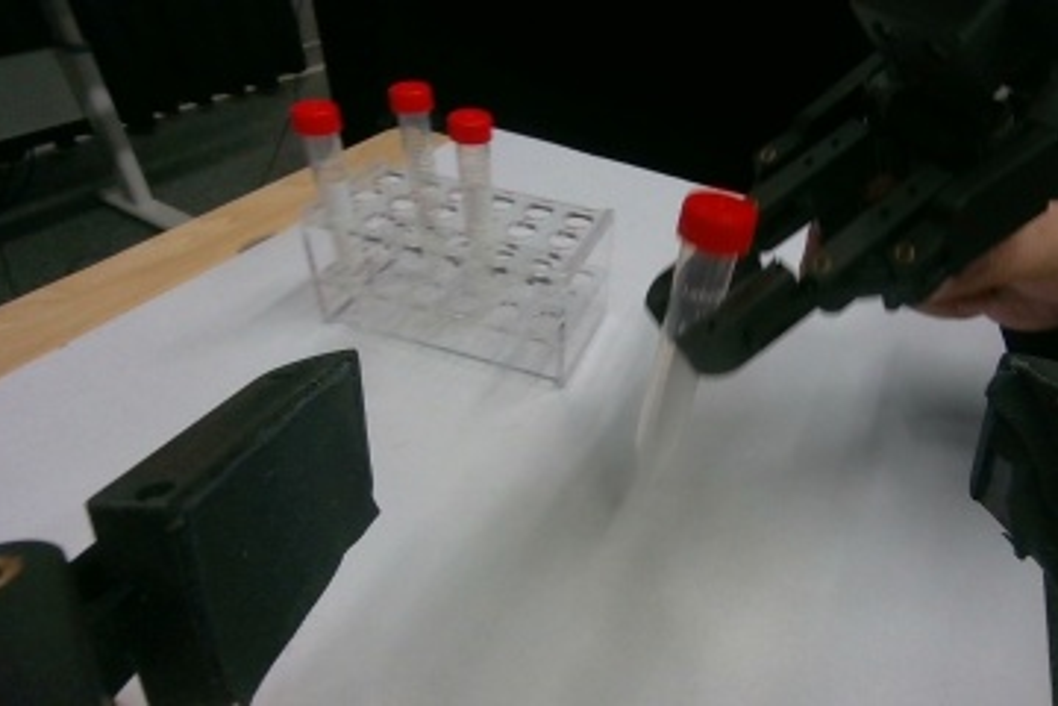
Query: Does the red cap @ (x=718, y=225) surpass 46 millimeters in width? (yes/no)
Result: no
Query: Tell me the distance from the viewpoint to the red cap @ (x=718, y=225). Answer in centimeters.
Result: Somewhere near 17 centimeters.
